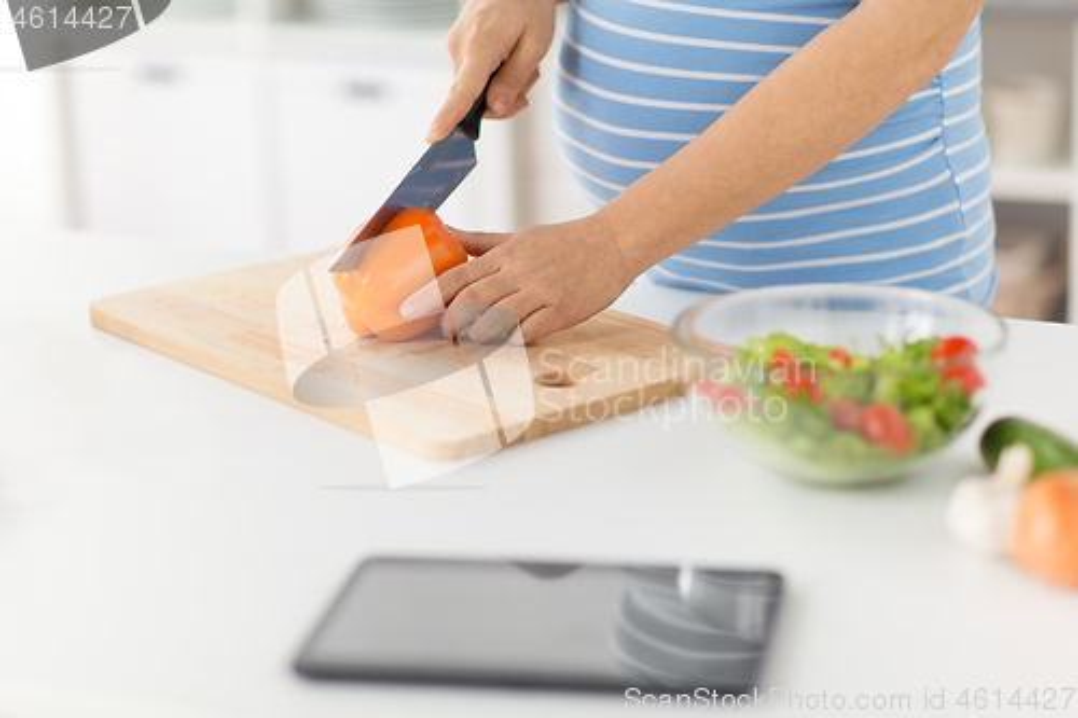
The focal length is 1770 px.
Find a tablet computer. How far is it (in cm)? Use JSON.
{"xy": [546, 626], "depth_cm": 94.4}
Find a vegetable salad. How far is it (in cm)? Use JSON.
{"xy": [848, 399], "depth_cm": 101.3}
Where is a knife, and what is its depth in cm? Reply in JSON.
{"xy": [423, 182], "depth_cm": 140.5}
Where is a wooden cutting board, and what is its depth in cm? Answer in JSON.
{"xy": [393, 376], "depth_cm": 127.5}
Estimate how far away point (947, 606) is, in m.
0.969
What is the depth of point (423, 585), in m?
0.983
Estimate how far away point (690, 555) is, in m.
1.026
